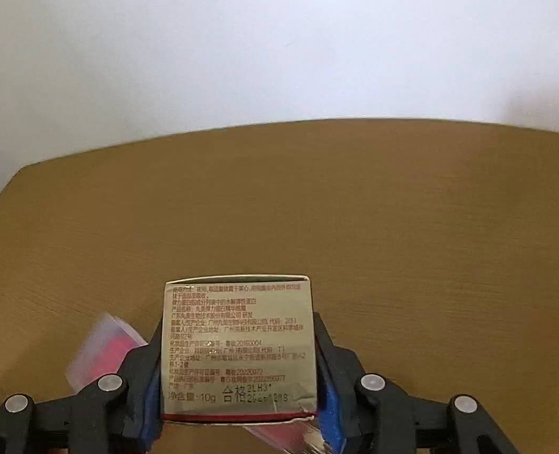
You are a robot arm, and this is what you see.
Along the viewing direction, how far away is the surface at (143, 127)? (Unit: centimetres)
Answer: About 43.7 cm.
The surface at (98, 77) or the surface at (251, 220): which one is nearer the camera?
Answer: It's the surface at (251, 220).
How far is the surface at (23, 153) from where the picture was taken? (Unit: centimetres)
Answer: About 54.8 cm from the camera.
